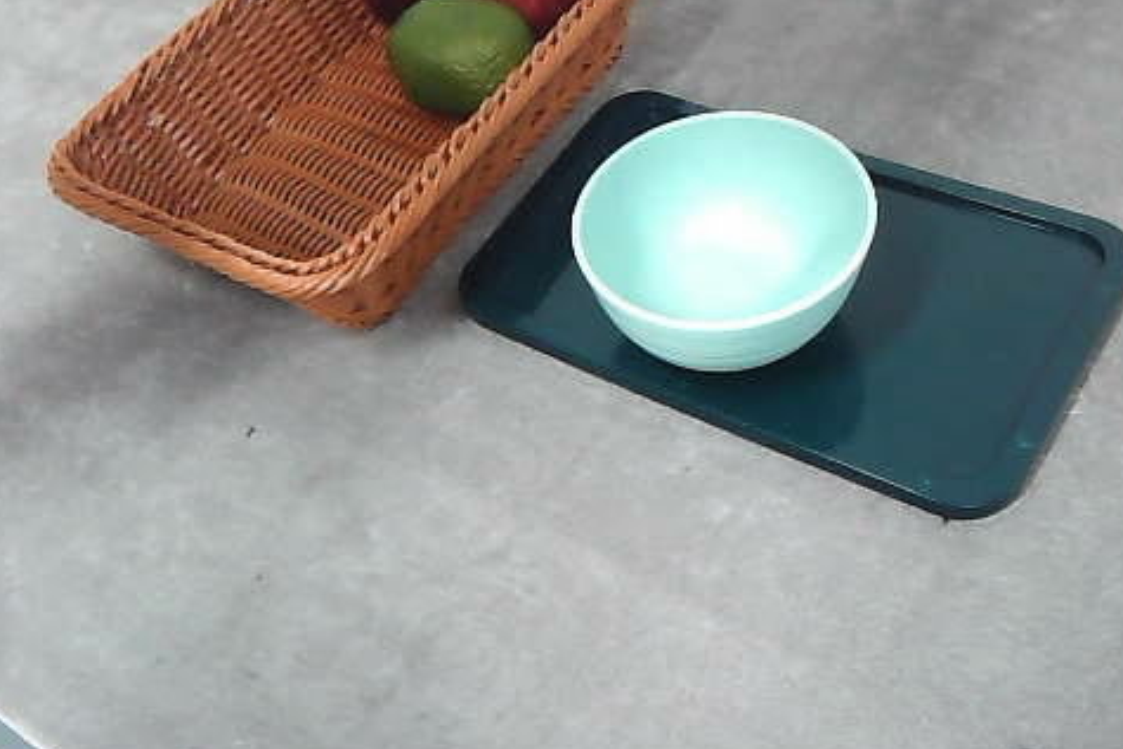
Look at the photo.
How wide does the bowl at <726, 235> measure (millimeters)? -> 122 millimeters.
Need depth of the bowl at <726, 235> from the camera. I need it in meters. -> 0.474 meters.
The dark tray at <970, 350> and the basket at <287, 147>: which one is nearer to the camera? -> The dark tray.
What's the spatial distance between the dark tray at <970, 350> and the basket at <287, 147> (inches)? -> 14.1 inches.
